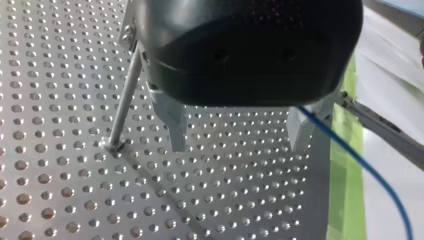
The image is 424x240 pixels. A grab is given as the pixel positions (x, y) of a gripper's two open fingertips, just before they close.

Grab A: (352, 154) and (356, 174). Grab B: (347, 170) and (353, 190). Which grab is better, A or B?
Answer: A

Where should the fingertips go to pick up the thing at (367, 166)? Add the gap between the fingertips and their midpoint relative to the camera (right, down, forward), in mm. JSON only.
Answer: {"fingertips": [[352, 155], [357, 173]], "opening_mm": 29, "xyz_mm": [182, 46, 399]}

